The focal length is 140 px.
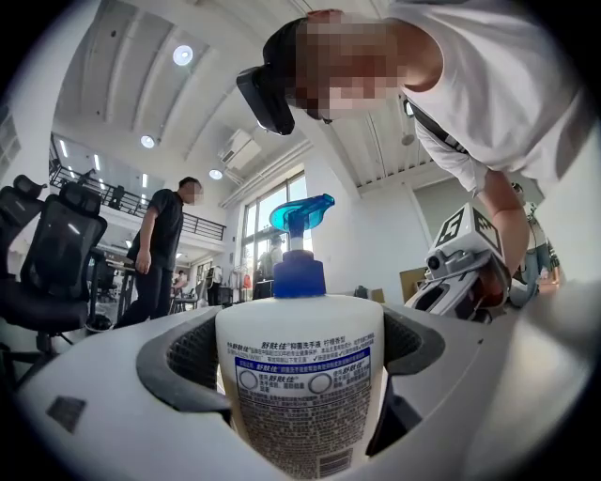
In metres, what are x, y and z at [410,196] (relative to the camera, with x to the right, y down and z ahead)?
(2.266, -0.840, 2.376)

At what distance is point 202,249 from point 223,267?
4.406 ft

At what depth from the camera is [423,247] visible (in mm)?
2061

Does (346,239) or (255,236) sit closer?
(346,239)

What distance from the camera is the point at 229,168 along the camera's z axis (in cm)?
509.4

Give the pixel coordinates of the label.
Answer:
[300, 395]

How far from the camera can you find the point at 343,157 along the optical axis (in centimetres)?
211.6

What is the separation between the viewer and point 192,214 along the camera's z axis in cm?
539.9

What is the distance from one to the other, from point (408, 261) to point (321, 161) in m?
3.564

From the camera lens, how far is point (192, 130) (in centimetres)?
397.5

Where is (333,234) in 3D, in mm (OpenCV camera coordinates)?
(792, -85, 3180)

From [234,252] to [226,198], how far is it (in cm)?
283.2

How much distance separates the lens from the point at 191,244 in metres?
4.976

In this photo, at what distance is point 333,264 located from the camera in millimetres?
2981

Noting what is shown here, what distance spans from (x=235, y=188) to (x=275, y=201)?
325.9 cm

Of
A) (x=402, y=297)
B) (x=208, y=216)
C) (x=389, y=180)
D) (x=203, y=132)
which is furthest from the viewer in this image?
(x=208, y=216)

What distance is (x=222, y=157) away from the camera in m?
4.308

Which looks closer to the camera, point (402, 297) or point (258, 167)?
point (402, 297)
